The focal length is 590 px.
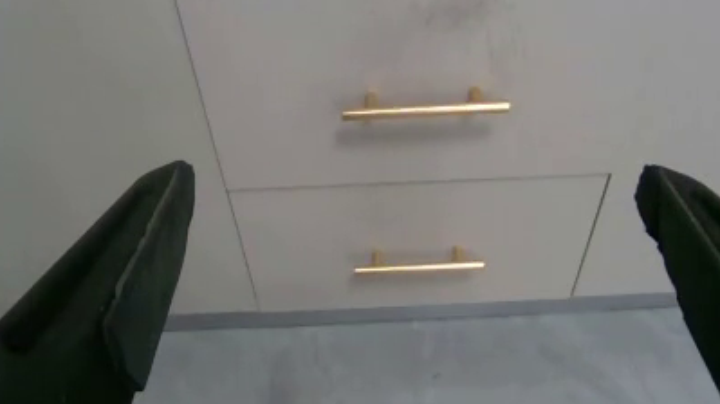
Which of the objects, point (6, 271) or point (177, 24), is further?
point (6, 271)

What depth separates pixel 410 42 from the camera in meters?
0.54

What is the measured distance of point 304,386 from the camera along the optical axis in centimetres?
75.6

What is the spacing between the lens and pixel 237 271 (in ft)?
2.49

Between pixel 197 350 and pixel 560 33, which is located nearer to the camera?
pixel 560 33

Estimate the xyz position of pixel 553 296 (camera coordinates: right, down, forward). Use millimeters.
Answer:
(278, 136, 843)

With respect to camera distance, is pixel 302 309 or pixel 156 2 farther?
pixel 302 309

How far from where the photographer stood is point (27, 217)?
0.67m

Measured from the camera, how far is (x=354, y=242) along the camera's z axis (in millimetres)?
728

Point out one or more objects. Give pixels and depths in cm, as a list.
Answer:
- drawers [426, 69]: 56.0 cm

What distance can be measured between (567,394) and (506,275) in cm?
16.8

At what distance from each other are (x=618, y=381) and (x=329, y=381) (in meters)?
0.37

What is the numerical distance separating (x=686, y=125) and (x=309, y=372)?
1.773ft

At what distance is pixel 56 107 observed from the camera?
1.863 ft

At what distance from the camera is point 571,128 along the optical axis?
0.62 m

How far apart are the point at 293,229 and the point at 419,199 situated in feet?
0.51

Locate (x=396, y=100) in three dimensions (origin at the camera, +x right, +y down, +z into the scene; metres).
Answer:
(0.036, -0.101, 0.583)

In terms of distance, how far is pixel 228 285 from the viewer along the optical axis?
784 mm
